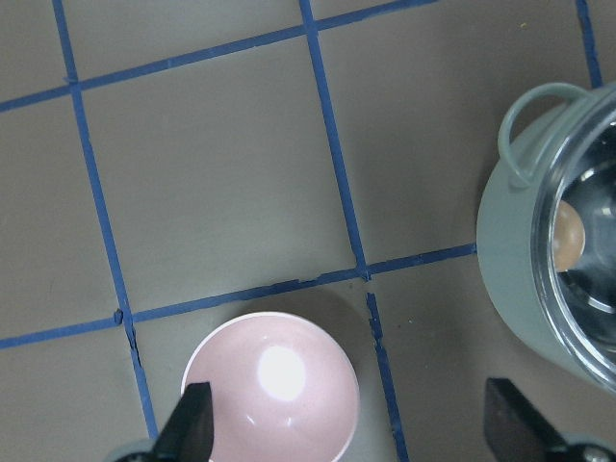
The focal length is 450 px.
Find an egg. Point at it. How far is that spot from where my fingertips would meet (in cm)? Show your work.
Where the fingertips would meet: at (345, 392), depth ≈ 16.0 cm
Egg: at (568, 243), depth ≈ 37.8 cm
Ahead = object depth - fingertip depth = 37.8 - 16.0 = 21.8 cm
Right of the fingertips ≈ 20.6 cm
Down from the fingertips ≈ -4.7 cm
Straight-line distance = sqrt(ahead^2 + right^2 + down^2) = sqrt(21.8^2 + 20.6^2 + (-4.7)^2) = 30.4 cm
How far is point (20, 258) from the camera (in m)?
0.458
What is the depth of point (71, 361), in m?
0.461
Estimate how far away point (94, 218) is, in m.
0.453
